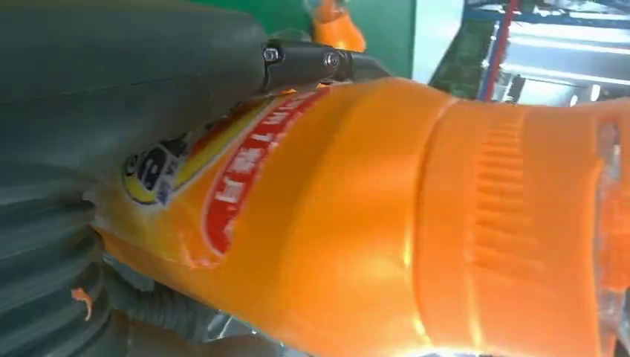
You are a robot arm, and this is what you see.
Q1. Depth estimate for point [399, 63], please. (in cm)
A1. 78.5 cm.

